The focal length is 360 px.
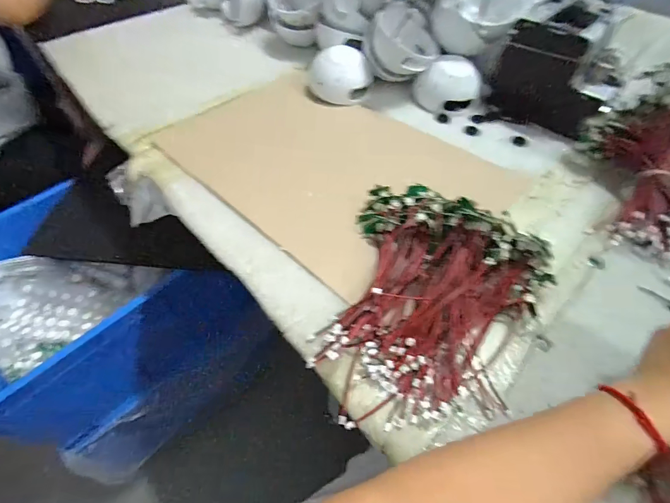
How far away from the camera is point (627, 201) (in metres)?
0.463

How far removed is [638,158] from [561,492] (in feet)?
1.471

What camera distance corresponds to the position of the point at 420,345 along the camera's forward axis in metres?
0.351

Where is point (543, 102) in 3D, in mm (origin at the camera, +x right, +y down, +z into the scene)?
(327, -234, 560)

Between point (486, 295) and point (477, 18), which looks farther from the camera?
point (477, 18)

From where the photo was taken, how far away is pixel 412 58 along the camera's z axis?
0.597 metres

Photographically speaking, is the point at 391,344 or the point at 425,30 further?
the point at 425,30

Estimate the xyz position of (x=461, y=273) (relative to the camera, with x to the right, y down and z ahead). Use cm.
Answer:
(12.7, 2.2, 35.8)

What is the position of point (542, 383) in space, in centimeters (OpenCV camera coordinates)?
(21.1, 13.5, 36.4)

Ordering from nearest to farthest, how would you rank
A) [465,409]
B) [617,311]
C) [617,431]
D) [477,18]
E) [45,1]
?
[617,431] → [465,409] → [617,311] → [477,18] → [45,1]

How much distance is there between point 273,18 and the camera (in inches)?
27.51

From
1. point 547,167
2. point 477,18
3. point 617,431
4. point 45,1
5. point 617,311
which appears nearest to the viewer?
point 617,431

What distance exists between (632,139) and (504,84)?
8.01 inches

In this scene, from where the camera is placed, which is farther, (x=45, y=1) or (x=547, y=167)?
(x=45, y=1)

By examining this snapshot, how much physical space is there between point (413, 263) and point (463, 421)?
0.546ft

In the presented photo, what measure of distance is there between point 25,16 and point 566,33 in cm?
98.6

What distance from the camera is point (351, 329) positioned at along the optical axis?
0.371m

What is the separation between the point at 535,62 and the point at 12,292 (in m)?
1.126

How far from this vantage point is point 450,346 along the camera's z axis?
35.3cm

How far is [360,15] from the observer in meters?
0.594

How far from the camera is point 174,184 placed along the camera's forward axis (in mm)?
504

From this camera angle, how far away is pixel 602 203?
47.8 centimetres

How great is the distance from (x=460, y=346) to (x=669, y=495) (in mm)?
188
